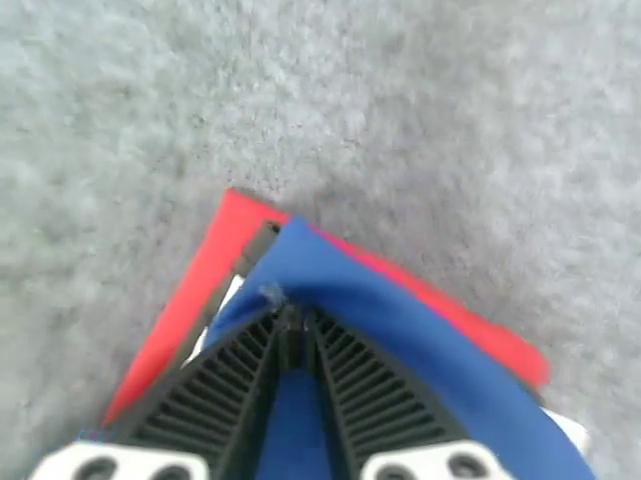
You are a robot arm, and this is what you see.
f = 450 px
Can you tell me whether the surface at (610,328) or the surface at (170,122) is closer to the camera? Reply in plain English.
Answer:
In this photo, of the surface at (610,328) and the surface at (170,122), the one closer to the camera is the surface at (170,122).
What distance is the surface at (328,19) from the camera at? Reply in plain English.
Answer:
The camera's distance to the surface at (328,19) comes out to 16.4 centimetres.
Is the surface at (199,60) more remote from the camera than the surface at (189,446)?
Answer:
Yep.
